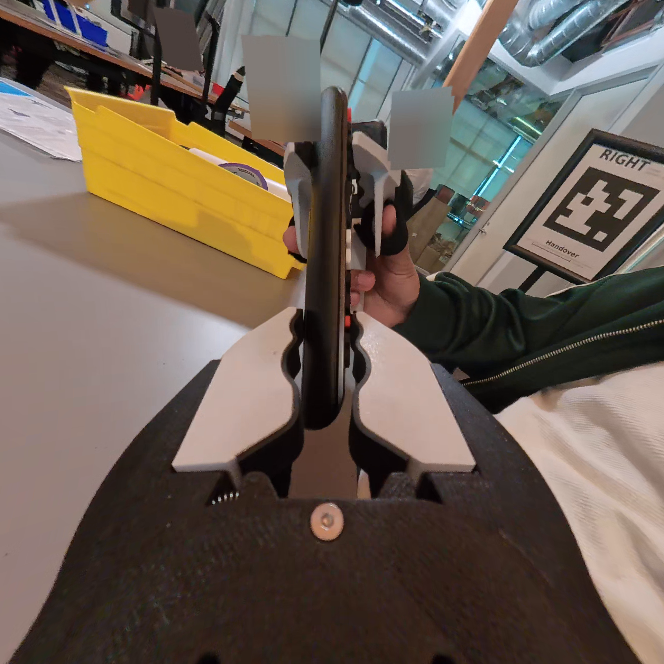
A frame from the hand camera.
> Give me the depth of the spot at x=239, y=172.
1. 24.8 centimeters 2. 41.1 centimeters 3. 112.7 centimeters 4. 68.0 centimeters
2
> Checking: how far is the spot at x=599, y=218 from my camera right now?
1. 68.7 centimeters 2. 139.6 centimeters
1
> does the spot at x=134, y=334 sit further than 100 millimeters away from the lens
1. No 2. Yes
2
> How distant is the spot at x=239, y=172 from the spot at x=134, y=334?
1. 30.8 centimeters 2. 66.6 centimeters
1
